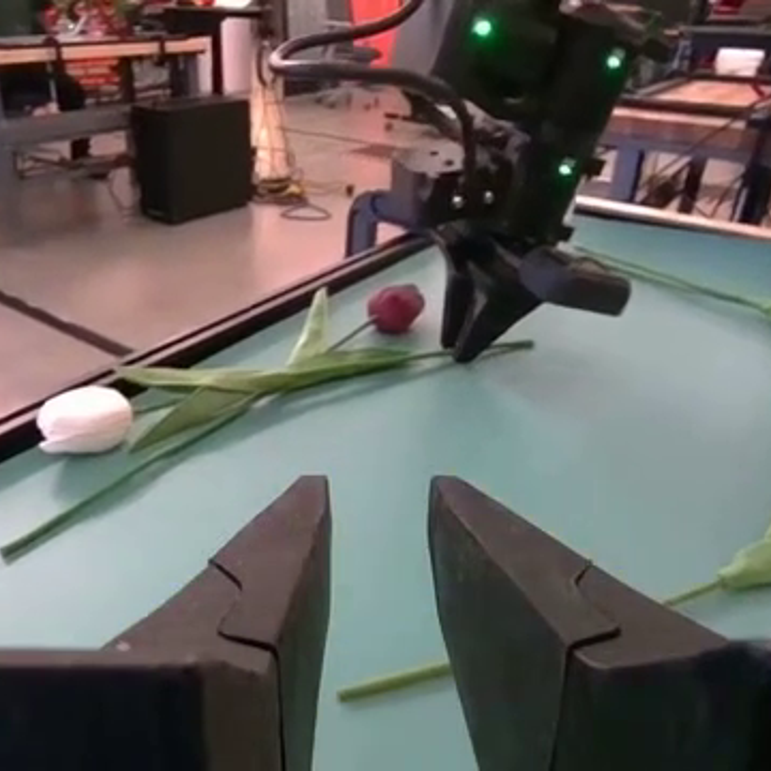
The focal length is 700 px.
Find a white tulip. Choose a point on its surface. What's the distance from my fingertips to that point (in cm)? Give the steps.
Where the fingertips would meet: pixel (387, 512), depth ≈ 11.0 cm
White tulip: pixel (86, 418), depth ≈ 35.1 cm
Ahead = object depth - fingertip depth = 35.1 - 11.0 = 24.1 cm
Right of the fingertips ≈ -13.0 cm
Down from the fingertips ≈ -0.5 cm
Total distance = sqrt(ahead^2 + right^2 + down^2) = sqrt(24.1^2 + (-13.0)^2 + (-0.5)^2) = 27.4 cm
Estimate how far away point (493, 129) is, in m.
0.381
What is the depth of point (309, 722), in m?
0.077
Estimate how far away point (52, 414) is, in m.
0.352
